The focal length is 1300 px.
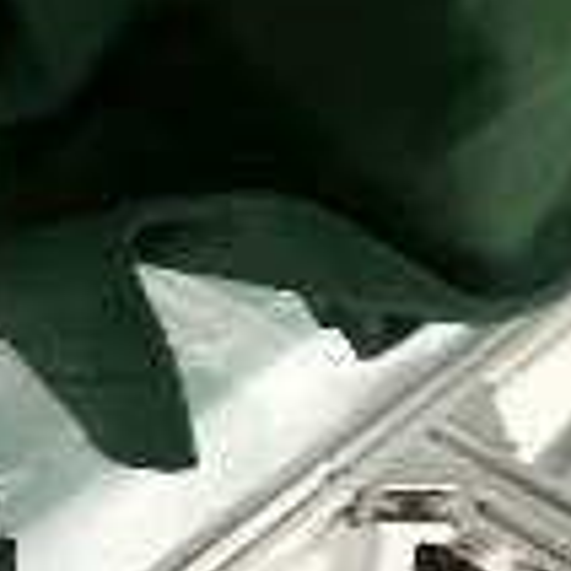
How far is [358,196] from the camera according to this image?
0.218 meters

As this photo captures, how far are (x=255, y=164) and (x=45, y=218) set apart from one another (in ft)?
0.123

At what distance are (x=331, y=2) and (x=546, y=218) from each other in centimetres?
6.9

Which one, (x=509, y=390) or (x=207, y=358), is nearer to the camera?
(x=207, y=358)

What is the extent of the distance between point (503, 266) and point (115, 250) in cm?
7.0

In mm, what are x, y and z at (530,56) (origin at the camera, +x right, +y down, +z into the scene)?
(38, -35, 205)

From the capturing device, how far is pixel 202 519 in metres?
0.359

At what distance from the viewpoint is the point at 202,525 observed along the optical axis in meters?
0.360

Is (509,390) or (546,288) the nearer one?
(546,288)

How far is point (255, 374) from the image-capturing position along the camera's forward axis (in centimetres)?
34.8

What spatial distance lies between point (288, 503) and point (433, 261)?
0.592 feet

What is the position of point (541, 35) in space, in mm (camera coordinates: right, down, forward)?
(39, -38, 204)

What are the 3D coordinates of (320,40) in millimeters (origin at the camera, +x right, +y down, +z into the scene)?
(5, -37, 202)

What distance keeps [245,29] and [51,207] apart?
0.046 metres

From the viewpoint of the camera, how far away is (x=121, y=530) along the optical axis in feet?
1.074

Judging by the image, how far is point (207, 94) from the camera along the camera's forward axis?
213 millimetres

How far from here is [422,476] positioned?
41.8 cm

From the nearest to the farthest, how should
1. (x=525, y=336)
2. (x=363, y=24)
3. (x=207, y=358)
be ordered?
(x=363, y=24)
(x=207, y=358)
(x=525, y=336)

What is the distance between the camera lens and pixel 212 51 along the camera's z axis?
8.19 inches

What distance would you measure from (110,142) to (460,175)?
58 mm

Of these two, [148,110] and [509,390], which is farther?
[509,390]

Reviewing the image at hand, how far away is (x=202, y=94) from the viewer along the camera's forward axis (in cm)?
21.3

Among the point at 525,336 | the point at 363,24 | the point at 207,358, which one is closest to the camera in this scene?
the point at 363,24
